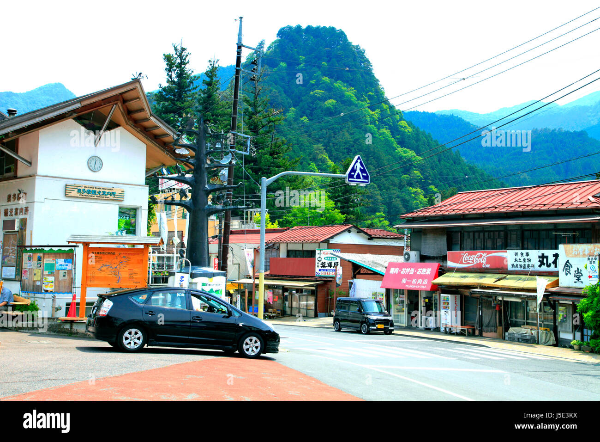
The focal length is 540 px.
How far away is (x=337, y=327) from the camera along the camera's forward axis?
101 ft

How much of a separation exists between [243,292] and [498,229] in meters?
25.9

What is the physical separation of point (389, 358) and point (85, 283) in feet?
31.1

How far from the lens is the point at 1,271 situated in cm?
2002

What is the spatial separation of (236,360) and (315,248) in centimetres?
3208

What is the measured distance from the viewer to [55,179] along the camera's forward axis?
63.8 ft

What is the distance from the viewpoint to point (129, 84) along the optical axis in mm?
19328

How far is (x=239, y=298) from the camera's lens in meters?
42.5

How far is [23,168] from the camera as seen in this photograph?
1981 centimetres

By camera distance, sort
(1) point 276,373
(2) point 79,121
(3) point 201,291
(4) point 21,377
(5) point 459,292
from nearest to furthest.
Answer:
(4) point 21,377 < (1) point 276,373 < (3) point 201,291 < (2) point 79,121 < (5) point 459,292

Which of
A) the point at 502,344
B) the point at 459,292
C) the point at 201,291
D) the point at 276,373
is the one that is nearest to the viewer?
the point at 276,373

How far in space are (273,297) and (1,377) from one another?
3741cm

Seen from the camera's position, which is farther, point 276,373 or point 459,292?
point 459,292

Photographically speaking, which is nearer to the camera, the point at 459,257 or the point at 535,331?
the point at 535,331

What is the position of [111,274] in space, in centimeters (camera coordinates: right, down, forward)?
(-538, 153, 1551)

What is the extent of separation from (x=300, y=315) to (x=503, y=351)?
2175cm

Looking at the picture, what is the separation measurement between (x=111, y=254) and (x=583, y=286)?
19.3 m

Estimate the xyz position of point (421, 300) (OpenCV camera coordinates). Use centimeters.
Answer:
(727, 473, 3241)

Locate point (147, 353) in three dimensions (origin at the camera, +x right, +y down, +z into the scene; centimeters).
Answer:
(-347, 300, 1227)

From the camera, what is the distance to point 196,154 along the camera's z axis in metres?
18.8

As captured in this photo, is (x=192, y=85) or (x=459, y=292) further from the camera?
(x=192, y=85)

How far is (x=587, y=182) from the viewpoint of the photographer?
28.7 metres

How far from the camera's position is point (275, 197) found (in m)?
65.1
